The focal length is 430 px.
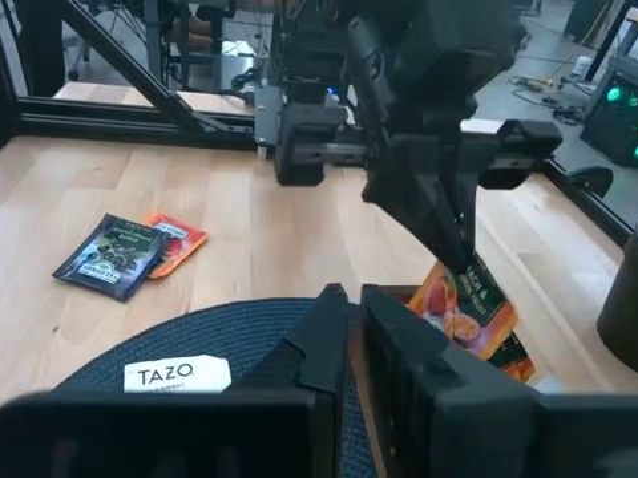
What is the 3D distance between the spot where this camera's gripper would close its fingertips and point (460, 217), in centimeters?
15.6

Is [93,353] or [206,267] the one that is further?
[206,267]

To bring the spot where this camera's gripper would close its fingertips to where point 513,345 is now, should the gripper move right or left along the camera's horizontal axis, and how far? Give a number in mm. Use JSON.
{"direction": "right", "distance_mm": 106}

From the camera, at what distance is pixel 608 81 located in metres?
3.10

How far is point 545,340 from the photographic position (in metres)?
0.37

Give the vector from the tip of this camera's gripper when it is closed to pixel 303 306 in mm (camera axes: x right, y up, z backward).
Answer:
(-22, -37, -245)

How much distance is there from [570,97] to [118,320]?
14.300 ft

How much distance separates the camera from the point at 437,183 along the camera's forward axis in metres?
0.25

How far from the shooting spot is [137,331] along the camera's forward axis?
31.4 centimetres

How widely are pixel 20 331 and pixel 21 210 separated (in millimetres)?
156

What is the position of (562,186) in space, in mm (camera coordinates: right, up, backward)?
(338, 73, -598)

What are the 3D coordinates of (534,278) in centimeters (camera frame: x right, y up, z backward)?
(21.7, -3.9, -43.5)

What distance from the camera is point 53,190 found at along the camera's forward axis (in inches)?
17.07

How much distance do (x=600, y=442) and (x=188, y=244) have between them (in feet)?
1.26

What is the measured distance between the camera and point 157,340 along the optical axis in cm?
30.7

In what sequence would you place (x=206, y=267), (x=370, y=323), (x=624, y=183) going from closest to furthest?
(x=370, y=323), (x=206, y=267), (x=624, y=183)

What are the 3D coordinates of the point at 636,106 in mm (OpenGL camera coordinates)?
(2109, 880, -2861)

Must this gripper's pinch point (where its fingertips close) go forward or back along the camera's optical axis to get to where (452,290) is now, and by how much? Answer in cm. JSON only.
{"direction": "forward", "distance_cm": 14.2}

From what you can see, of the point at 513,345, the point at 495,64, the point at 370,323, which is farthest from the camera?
the point at 513,345

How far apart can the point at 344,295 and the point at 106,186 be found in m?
0.42

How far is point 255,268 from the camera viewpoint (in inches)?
15.15

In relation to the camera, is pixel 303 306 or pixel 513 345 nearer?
pixel 513 345

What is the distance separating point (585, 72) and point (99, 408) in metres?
4.71

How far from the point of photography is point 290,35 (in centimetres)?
47.1

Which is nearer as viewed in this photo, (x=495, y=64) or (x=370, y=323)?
(x=370, y=323)

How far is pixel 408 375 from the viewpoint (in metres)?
0.07

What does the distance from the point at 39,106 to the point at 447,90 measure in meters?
0.51
